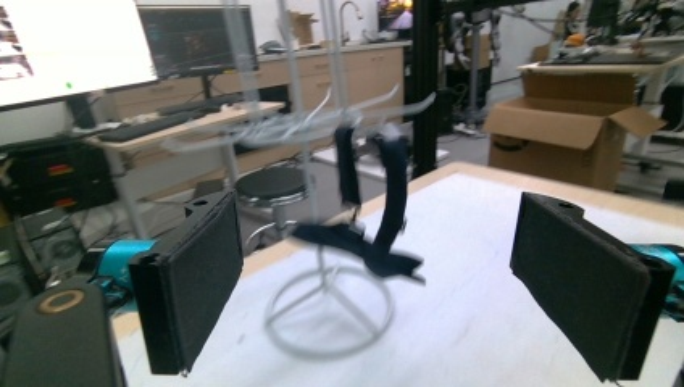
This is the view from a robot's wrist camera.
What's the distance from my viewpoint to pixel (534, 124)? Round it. 1.6 m.
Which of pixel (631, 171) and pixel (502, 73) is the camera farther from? Pixel (502, 73).
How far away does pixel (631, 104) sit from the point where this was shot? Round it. 1.6 m.
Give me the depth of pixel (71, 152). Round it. 2.3 m.
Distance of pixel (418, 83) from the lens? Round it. 1.4 m.
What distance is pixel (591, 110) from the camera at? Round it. 1.7 m.
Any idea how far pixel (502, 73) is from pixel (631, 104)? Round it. 3.2 m.
